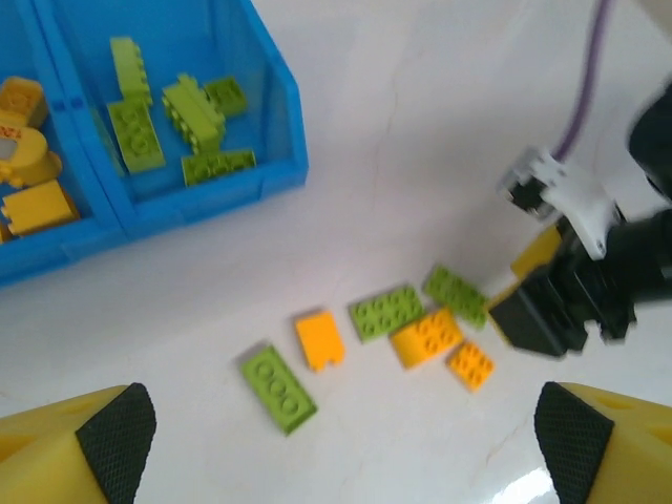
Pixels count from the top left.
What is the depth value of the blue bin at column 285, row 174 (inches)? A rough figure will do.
13
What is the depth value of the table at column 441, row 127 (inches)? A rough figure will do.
18
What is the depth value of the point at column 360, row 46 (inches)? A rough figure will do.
19
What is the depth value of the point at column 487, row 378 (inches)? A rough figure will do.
14
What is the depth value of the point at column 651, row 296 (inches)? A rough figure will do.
10
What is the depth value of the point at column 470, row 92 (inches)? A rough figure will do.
20
